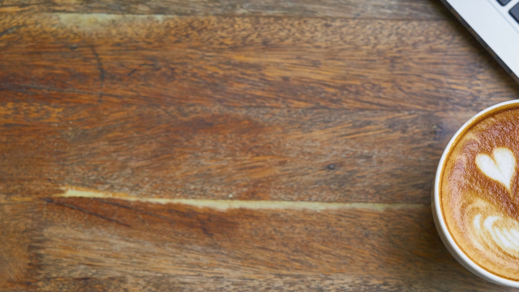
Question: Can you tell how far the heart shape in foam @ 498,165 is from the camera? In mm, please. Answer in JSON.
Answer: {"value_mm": 275}

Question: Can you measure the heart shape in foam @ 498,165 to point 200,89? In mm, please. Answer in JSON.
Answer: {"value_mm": 158}

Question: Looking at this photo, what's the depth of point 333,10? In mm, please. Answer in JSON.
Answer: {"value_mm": 312}

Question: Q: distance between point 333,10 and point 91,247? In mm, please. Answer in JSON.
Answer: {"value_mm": 179}

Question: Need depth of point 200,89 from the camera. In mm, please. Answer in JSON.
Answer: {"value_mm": 312}

